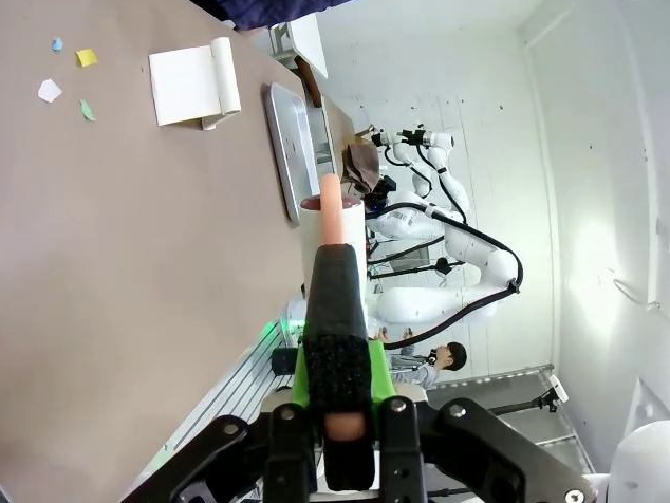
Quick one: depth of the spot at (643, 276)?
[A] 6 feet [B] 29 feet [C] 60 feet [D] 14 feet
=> A
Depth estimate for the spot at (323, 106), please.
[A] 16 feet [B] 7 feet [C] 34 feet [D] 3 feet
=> B
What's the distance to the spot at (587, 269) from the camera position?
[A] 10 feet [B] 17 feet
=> A
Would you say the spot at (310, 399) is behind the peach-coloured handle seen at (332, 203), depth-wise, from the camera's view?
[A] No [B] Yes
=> A
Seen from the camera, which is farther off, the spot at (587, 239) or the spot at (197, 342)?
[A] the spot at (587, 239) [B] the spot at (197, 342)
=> A
